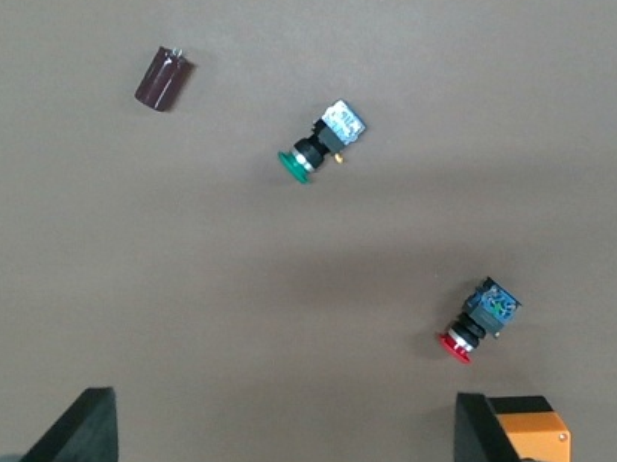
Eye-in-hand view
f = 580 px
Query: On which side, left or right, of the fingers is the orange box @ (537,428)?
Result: right
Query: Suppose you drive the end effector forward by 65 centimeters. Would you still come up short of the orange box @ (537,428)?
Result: no
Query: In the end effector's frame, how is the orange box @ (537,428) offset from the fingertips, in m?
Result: right 0.202 meters; down 0.191 meters; forward 0.330 meters
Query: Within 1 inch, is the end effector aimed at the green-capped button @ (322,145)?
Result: no
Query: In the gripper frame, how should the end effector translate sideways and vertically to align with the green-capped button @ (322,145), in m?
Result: right 0.009 meters; up 0.062 meters
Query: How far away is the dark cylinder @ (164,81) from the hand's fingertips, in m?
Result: about 0.399 meters
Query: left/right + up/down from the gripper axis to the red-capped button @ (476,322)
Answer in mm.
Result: right 151 millimeters; down 102 millimeters
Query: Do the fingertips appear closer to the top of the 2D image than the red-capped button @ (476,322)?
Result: no
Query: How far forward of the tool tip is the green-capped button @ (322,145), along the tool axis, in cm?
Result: about 35.8 centimeters
